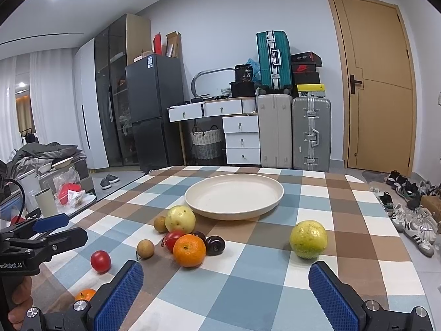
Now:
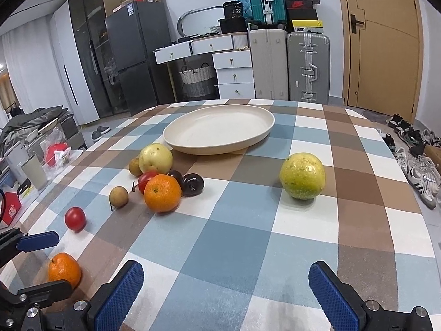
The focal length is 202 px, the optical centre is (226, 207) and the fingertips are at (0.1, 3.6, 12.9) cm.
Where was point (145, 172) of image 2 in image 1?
[171, 230]
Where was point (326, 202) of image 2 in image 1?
[328, 260]
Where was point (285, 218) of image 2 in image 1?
[295, 274]
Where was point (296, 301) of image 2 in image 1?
out of view
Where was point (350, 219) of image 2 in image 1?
[349, 273]
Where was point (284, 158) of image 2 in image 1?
[292, 225]
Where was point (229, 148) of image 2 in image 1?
[245, 216]
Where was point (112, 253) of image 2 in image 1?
[140, 297]
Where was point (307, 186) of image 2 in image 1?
[312, 246]
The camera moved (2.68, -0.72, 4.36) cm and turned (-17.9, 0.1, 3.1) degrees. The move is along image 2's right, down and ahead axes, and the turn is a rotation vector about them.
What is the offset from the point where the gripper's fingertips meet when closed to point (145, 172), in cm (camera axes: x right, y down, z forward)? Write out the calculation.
Same point in image 1: (171, 230)
Lens distortion: too large to triangulate
Estimated depth ≈ 27.3 cm
Right of the camera ≈ -11.8 cm
Down from the camera ≈ -5.1 cm
Offset = (right, down, depth) − fingertips = (-11.8, -5.1, 27.3) − (0.1, 3.6, 12.9) = (-11.9, -8.7, 14.4) cm
Between the fingers? no
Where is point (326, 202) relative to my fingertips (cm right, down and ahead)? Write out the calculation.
Same point in image 1: (328, 260)
Lens distortion: too large to triangulate
Estimated depth ≈ 22.0 cm
Right of the camera ≈ 12.0 cm
Down from the camera ≈ -0.6 cm
Offset = (right, down, depth) − fingertips = (12.0, -0.6, 22.0) − (0.1, 3.6, 12.9) = (11.9, -4.2, 9.1) cm
Between the fingers? no
